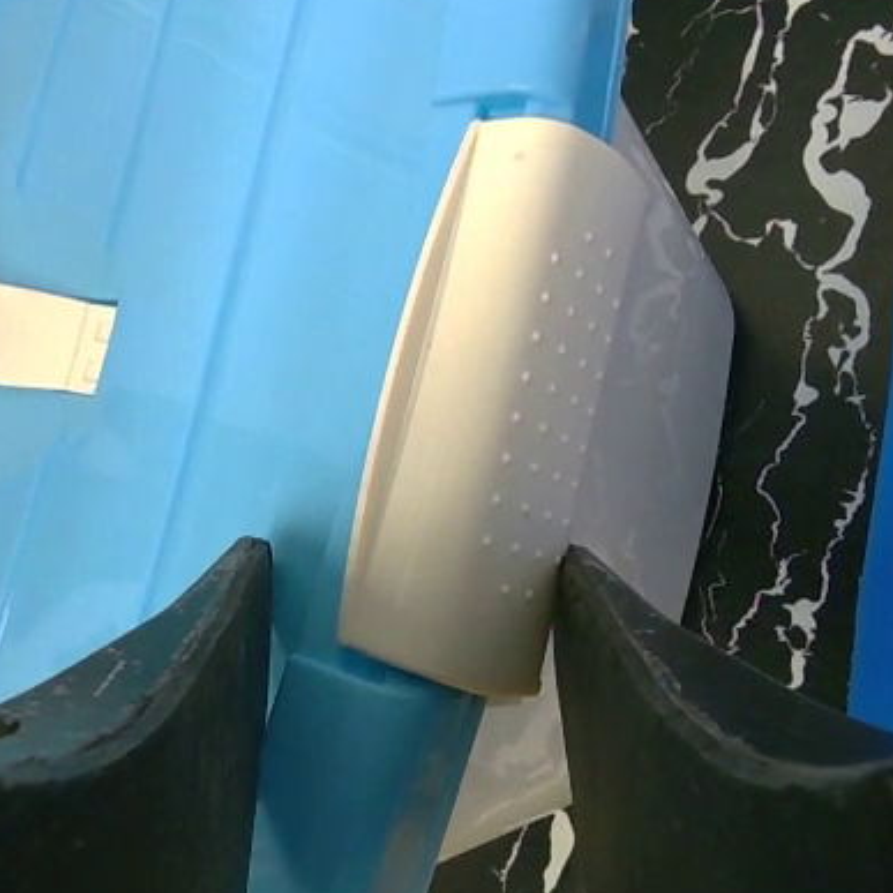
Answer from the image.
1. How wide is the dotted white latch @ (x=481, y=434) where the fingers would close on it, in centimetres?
It measures about 3.1 centimetres.
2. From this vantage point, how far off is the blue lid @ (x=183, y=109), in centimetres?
It's about 19.1 centimetres away.
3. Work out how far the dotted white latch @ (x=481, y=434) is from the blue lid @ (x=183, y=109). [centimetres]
About 11.2 centimetres.
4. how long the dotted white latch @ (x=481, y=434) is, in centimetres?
close to 8.3 centimetres
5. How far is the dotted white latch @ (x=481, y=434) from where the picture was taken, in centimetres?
Around 12.7 centimetres.
